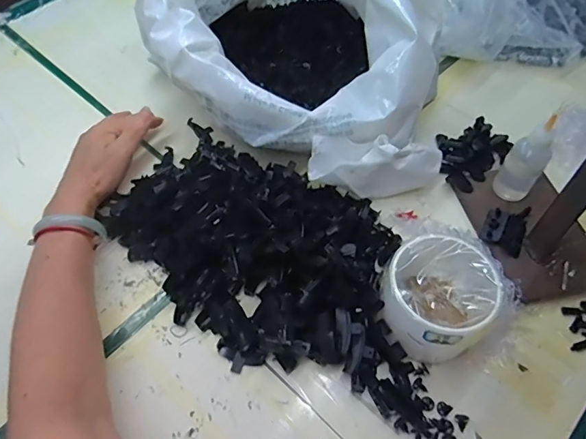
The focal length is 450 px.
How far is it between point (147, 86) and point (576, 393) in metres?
0.579

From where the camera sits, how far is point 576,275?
1.419 feet

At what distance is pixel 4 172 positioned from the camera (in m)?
0.506

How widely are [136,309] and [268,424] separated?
0.524 feet

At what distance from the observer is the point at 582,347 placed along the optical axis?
398 millimetres

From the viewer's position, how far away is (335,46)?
0.575 meters

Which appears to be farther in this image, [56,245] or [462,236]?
[462,236]

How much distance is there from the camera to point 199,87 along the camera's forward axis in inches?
17.42

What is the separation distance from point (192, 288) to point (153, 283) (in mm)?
49

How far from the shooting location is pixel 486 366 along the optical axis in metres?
0.386

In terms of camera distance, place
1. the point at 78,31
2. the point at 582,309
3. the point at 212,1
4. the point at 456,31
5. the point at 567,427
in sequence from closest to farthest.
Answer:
the point at 567,427, the point at 582,309, the point at 212,1, the point at 456,31, the point at 78,31

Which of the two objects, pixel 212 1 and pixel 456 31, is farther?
pixel 456 31

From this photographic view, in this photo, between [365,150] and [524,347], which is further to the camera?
[365,150]

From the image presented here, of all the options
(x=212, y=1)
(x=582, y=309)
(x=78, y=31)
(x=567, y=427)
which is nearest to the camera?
(x=567, y=427)

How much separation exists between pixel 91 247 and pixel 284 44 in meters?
0.368

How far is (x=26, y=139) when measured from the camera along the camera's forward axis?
53.3 cm

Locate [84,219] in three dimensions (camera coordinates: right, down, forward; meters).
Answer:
(-0.187, 0.000, 0.399)

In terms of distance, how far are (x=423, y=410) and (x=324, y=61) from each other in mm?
426

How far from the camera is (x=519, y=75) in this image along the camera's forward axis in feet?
1.985

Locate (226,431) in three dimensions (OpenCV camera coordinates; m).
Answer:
(-0.054, 0.170, 0.358)

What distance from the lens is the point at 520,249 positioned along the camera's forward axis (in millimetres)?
438

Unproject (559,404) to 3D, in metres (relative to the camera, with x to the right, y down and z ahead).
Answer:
(0.218, 0.152, 0.373)
